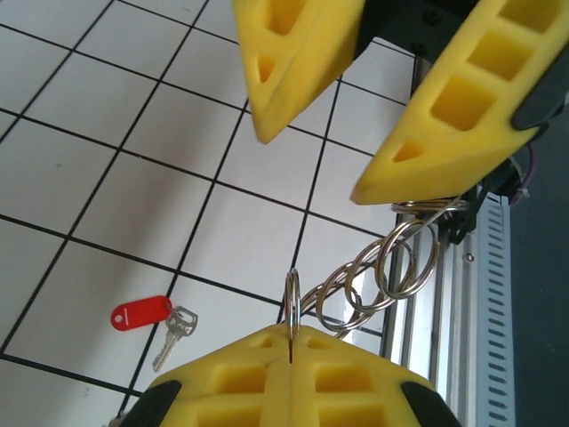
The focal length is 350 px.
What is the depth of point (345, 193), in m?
0.387
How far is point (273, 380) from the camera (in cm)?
6.5
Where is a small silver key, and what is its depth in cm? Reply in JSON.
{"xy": [182, 320], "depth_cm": 29.8}
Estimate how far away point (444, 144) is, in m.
0.078
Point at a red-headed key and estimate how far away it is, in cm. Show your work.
Pixel: (151, 310)
Edge pixels: (138, 301), (144, 325)
Apparent size = √((144 - 138)² + (325 - 301)²) = 25 px
Physical size ≈ 2.1 cm
Distance = focal length × physical size / apparent size = 350 × 2.1 / 25 = 29.4 cm
